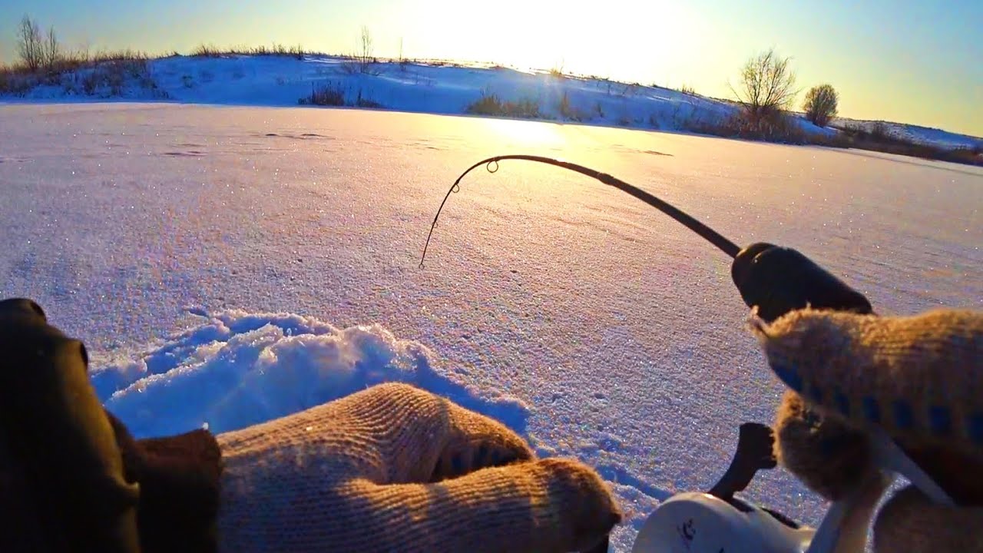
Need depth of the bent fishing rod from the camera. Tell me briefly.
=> 581 mm or so.
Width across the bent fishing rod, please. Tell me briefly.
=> 24 mm
